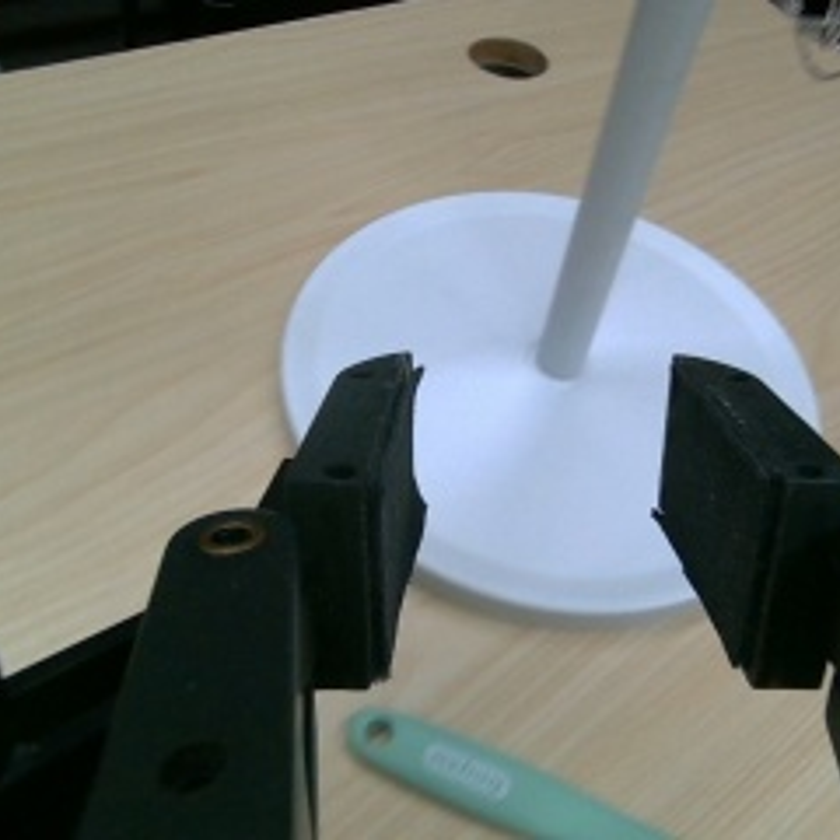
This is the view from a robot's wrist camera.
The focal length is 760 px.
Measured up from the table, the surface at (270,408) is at 0.00 metres.
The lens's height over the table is 0.23 metres.
